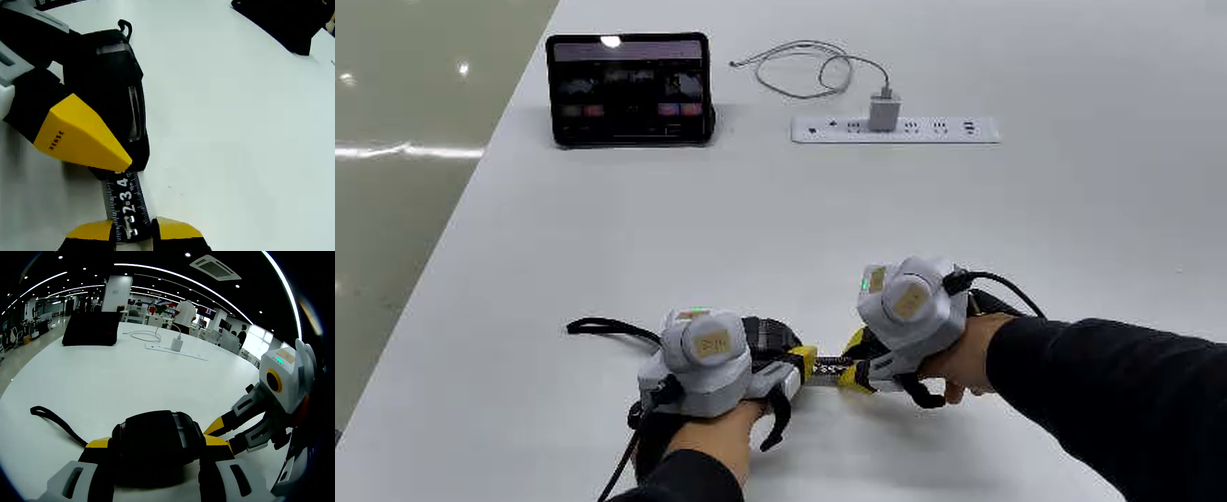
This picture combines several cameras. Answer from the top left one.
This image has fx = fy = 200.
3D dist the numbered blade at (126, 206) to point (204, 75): 17.1 cm
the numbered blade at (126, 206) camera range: 11.4 cm
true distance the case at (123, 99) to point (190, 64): 15.8 cm
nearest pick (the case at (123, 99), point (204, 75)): the case at (123, 99)
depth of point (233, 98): 20.8 cm
